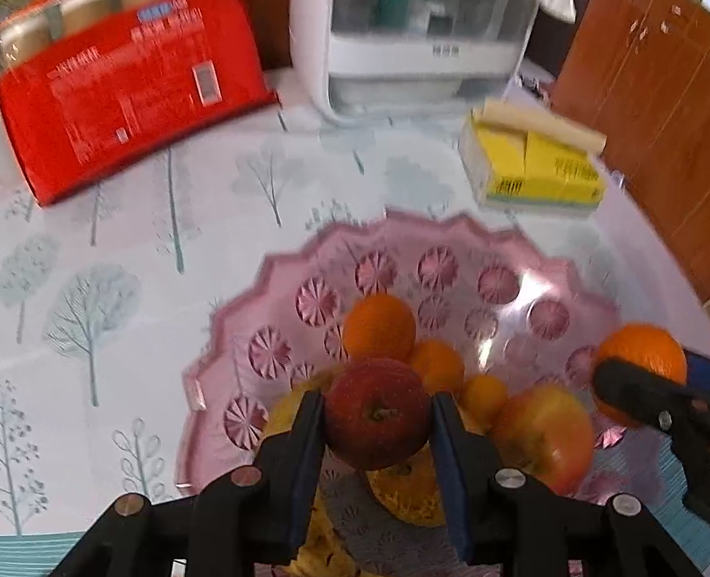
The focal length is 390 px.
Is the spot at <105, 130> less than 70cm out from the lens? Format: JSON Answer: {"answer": true}
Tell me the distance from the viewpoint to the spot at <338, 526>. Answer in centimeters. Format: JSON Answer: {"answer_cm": 20.2}
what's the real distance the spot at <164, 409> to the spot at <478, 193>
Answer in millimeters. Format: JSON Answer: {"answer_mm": 325}
